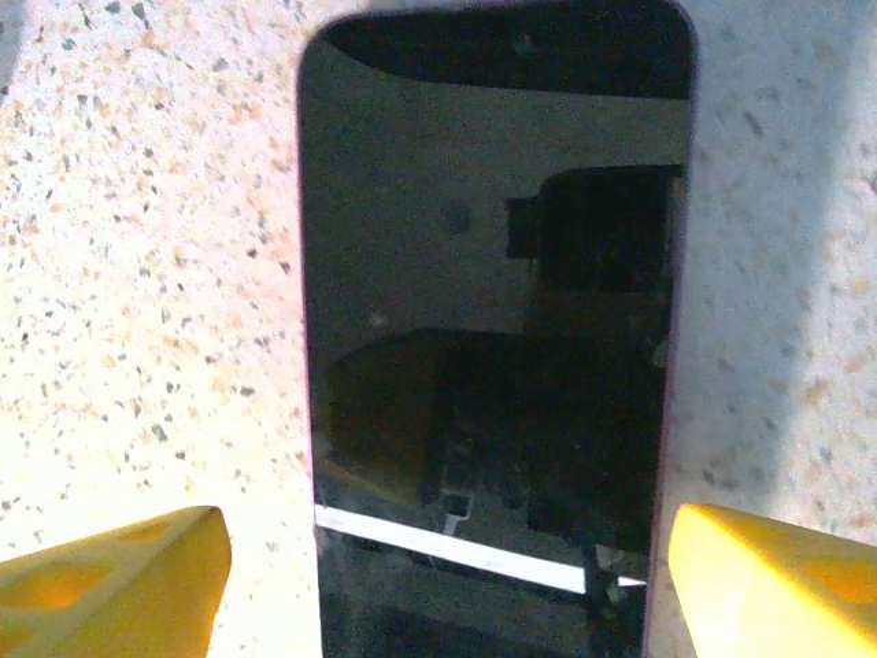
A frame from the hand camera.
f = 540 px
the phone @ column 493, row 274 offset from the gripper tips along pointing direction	3.3 centimeters
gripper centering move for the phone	Right: 0.9 centimeters, up: 3.6 centimeters
